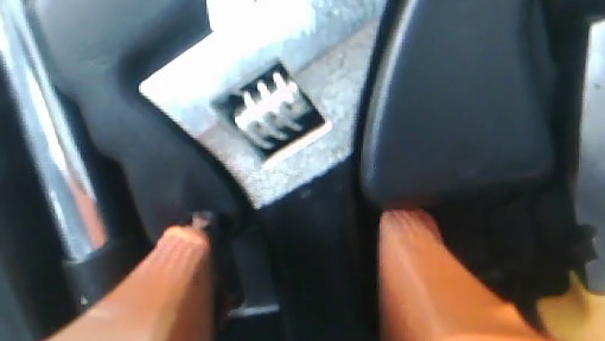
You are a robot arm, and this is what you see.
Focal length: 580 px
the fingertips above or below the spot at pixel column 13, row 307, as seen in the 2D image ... Above
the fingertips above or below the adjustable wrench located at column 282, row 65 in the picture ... Below
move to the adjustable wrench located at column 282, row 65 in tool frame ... Left 0.3 cm, up 4.3 cm and back 0.8 cm
